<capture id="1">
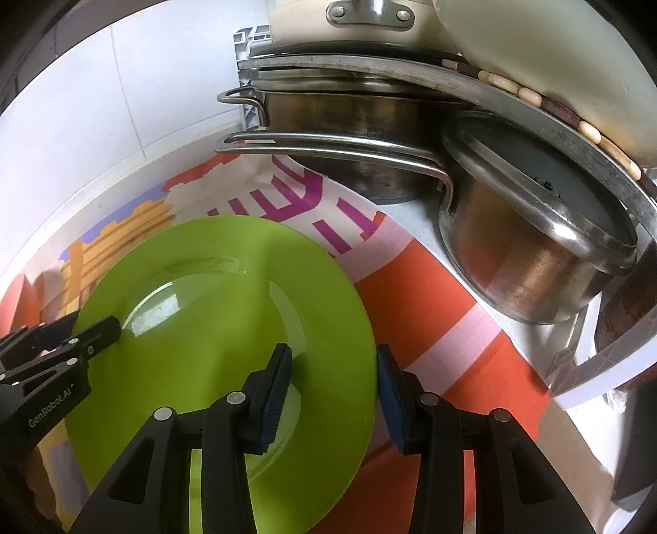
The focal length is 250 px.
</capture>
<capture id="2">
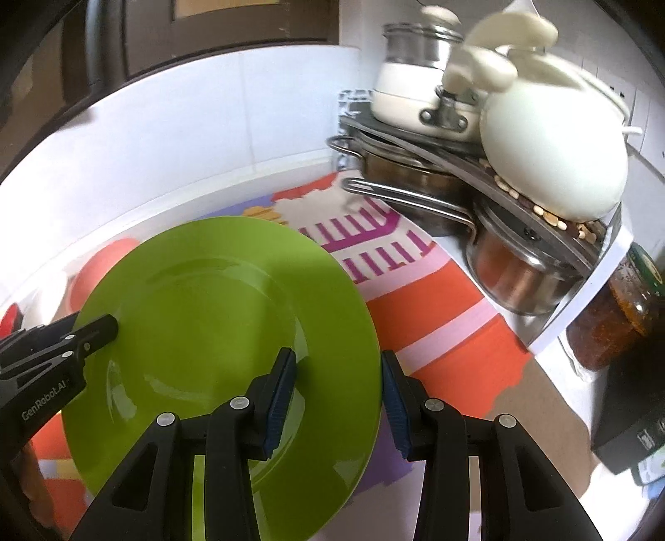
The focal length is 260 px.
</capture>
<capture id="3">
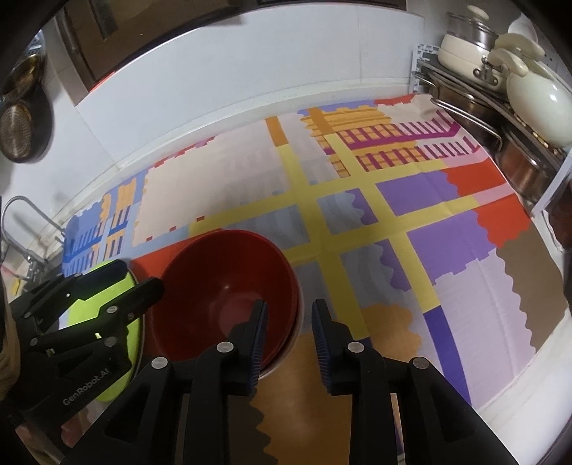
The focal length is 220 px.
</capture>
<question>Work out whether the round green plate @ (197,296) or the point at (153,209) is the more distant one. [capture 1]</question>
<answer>the point at (153,209)</answer>
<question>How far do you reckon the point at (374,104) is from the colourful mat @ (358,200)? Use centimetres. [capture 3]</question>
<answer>28.7 centimeters</answer>
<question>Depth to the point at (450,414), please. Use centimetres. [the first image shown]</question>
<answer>6.5 centimeters</answer>
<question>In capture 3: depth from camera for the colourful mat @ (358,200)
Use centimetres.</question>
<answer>26.5 centimeters</answer>
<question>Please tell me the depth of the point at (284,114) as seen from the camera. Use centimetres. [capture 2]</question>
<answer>30.7 centimeters</answer>
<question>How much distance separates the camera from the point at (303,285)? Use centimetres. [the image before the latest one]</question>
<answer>14.1 centimeters</answer>
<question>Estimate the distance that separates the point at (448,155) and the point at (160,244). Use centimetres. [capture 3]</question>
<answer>49.0 centimeters</answer>
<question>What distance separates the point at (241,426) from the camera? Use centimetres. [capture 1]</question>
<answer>6.4 centimeters</answer>
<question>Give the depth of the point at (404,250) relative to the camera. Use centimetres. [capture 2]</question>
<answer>30.4 centimeters</answer>
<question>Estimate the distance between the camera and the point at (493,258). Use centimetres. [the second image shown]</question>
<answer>22.8 centimeters</answer>
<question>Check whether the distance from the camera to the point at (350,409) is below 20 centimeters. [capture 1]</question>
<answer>yes</answer>
